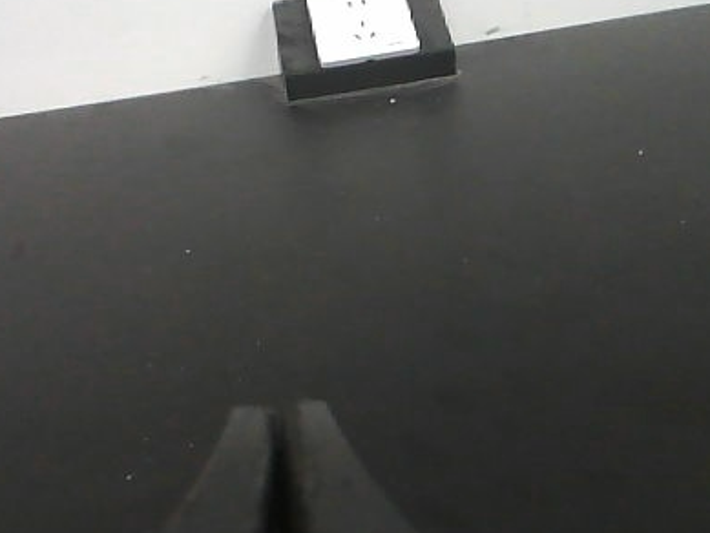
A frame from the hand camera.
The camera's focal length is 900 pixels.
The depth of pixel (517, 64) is 779 millimetres.
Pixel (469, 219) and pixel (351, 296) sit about 103 millimetres from each other.
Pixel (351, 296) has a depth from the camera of 465 millimetres.
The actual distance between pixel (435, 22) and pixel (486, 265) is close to 362 millimetres.
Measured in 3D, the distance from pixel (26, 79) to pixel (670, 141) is 552 millimetres.
